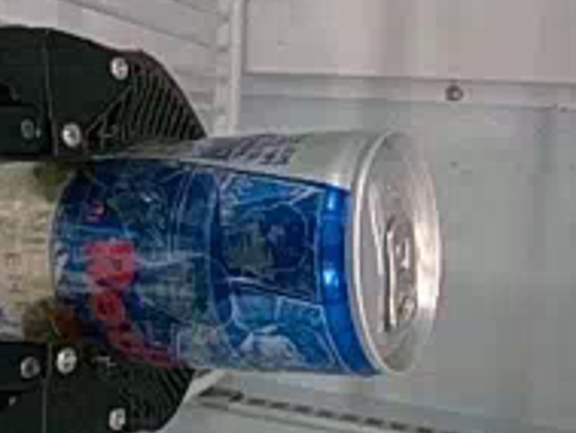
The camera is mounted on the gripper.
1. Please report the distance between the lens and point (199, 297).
13.5 cm
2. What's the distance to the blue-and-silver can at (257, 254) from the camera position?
13.0 cm
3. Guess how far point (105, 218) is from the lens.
14.7 cm
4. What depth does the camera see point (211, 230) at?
13.6 cm
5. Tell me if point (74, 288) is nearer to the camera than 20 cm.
yes
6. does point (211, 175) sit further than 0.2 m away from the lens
no
